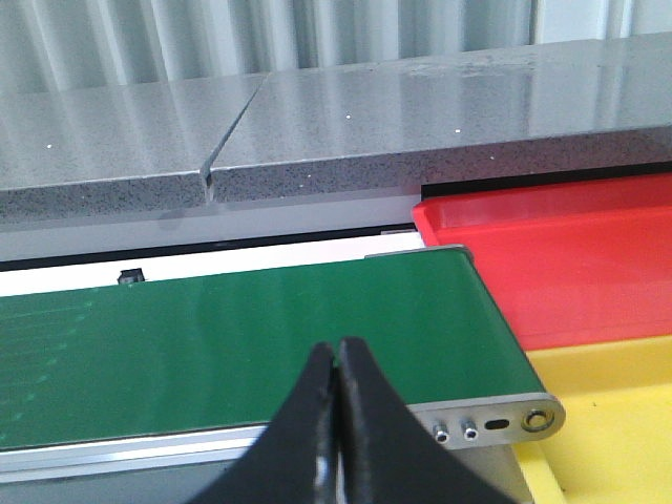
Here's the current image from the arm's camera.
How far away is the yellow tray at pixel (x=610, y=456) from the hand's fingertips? Approx. 0.251 m.
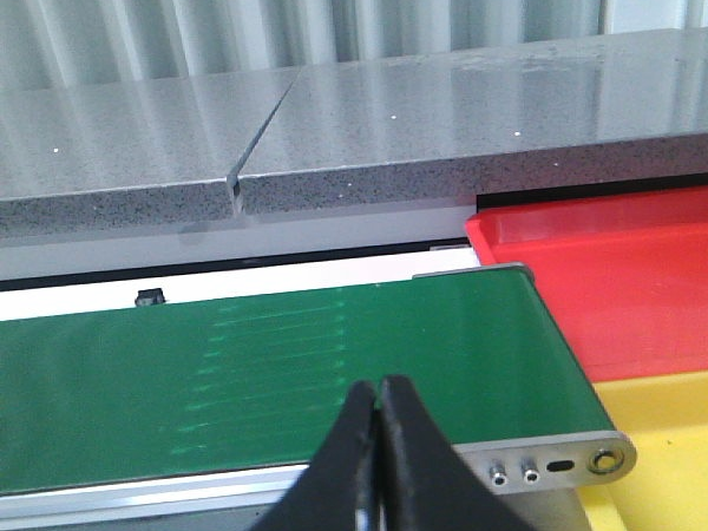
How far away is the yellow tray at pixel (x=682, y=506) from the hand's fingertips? Approx. 0.249 m.
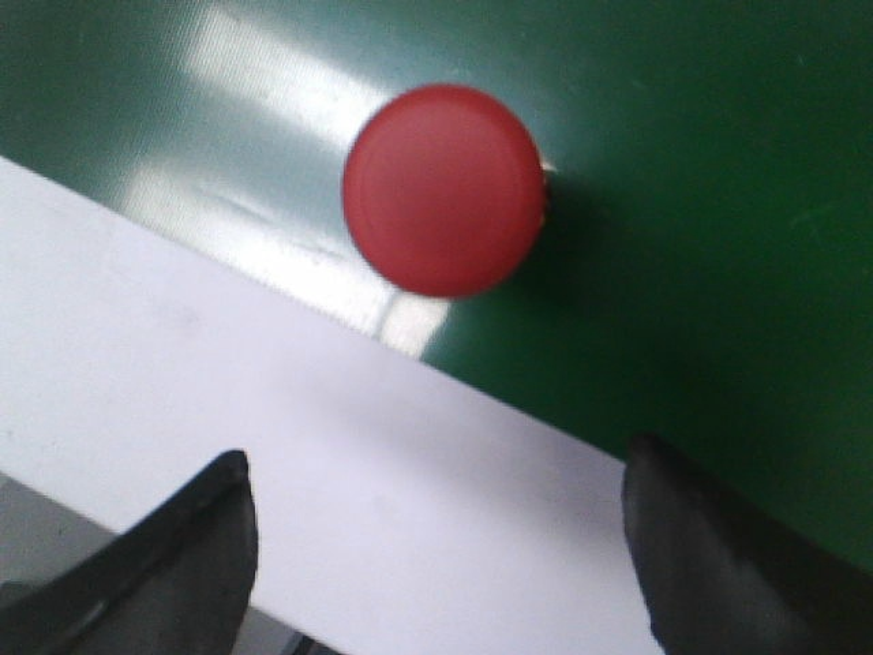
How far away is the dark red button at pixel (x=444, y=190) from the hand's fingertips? Approx. 0.052 m.
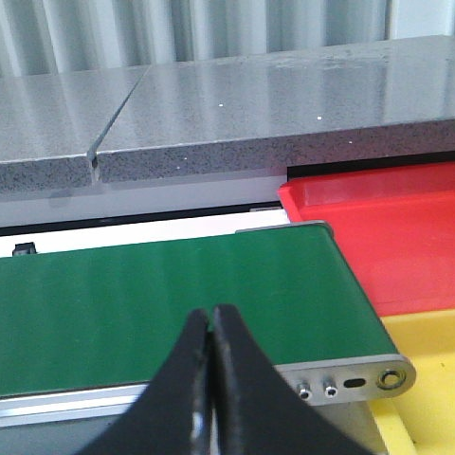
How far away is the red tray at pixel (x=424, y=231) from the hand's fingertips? Approx. 0.432 m.
